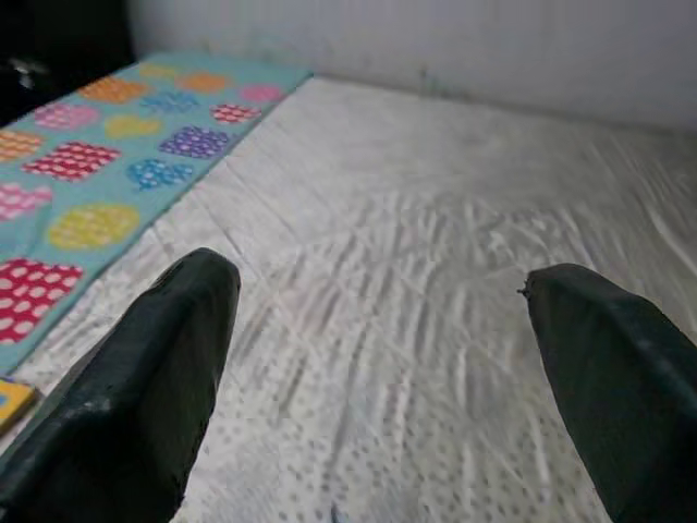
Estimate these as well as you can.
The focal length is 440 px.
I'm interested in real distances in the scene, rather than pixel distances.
(1) Pixel x=249, y=451 to pixel x=541, y=289, how far?
Solution: 16.6 in
(2) How far does pixel x=501, y=387 sit from pixel x=295, y=344?
Solution: 10.0 in
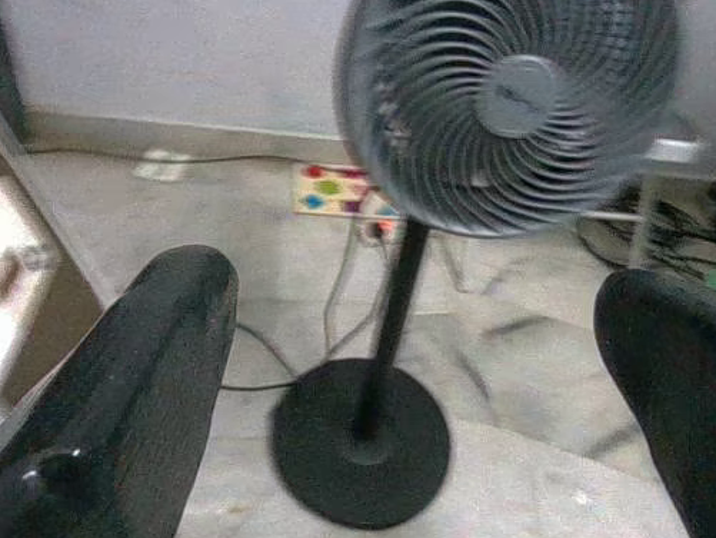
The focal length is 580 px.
(3) Pixel x=382, y=148 to pixel x=195, y=424, how far?
Solution: 14.9 in
(4) How far does pixel x=522, y=112 sit from pixel x=347, y=442?
Solution: 25.1 in
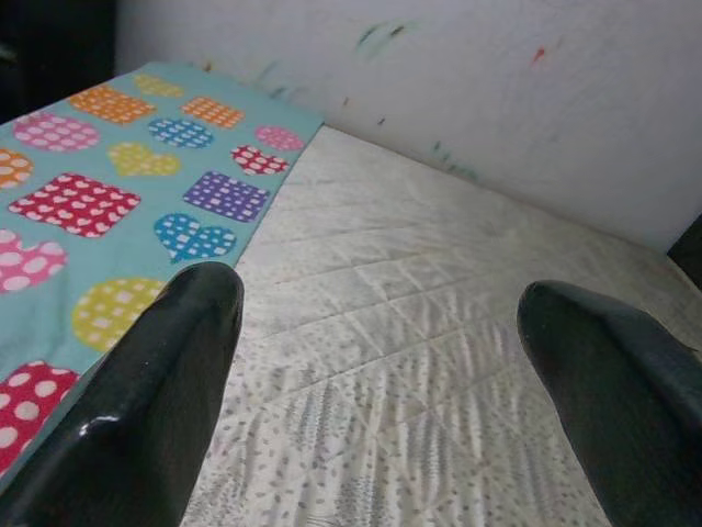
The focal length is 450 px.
(5) Pixel x=575, y=309 to pixel x=368, y=253, how far?
Solution: 29.8 in
(6) How far does pixel x=600, y=242 sit from pixel x=355, y=426?
Solution: 44.0 in
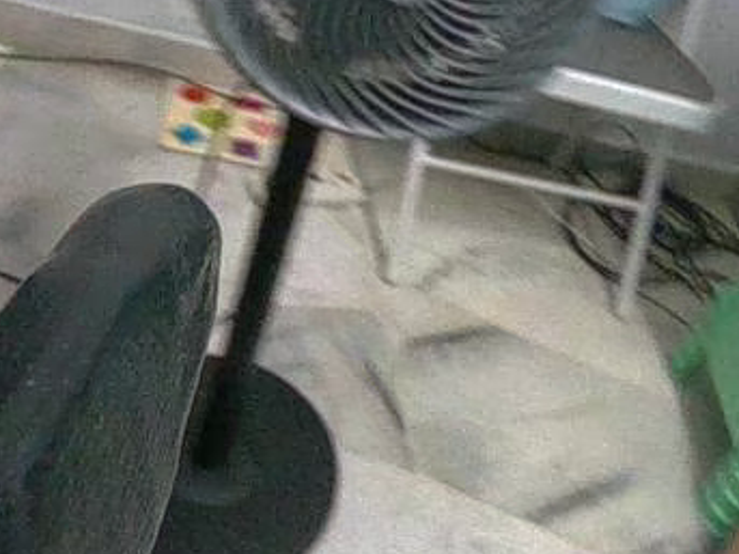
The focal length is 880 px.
(7) Pixel x=294, y=95 to pixel x=192, y=197, how far?
Solution: 17.9 in
(8) How far does pixel x=360, y=550 sit from pixel x=222, y=143?
Solution: 26.9 in
